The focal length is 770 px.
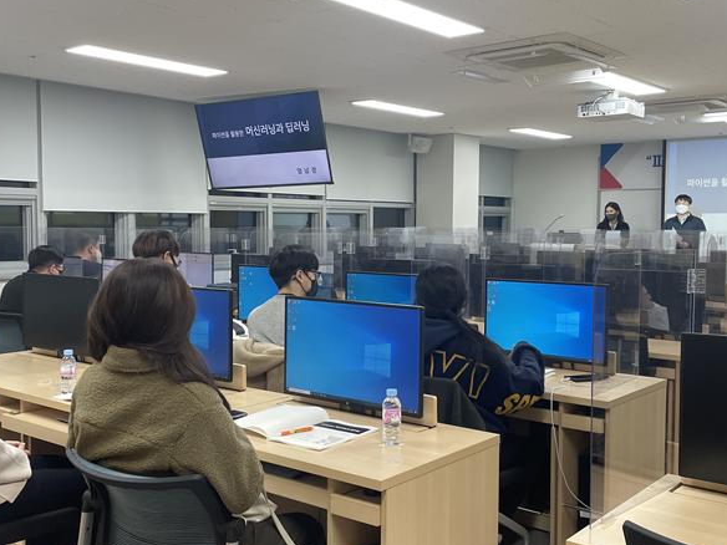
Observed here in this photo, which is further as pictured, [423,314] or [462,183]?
[462,183]

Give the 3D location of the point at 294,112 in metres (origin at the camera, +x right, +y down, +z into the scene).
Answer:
(-0.60, -1.40, 6.77)

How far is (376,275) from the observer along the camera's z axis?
4633 millimetres

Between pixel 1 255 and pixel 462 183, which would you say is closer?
pixel 1 255

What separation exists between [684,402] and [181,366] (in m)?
1.23

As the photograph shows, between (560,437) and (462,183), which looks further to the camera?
(462,183)

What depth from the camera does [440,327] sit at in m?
2.85

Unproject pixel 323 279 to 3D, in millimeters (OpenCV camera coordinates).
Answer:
(-299, 52, 5744)

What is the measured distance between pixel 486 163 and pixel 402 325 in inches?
396

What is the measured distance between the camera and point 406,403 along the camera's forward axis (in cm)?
244

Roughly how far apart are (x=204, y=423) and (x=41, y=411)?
1515 mm

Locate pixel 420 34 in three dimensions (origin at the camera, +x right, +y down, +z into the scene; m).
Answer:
(0.37, -1.54, 4.94)

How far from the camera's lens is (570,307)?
3.56m

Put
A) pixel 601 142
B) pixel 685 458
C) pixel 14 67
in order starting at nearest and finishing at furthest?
pixel 685 458 < pixel 14 67 < pixel 601 142

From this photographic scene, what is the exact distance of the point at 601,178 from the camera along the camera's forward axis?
11.9m

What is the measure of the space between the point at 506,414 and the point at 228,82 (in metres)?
4.71

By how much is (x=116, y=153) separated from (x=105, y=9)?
10.2ft

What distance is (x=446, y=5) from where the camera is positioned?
14.0 feet

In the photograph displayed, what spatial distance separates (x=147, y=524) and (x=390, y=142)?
29.6 feet

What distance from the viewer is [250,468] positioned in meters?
1.86

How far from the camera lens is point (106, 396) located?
189 centimetres

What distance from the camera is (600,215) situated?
12.1 m

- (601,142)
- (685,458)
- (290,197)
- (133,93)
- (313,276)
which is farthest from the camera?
(601,142)
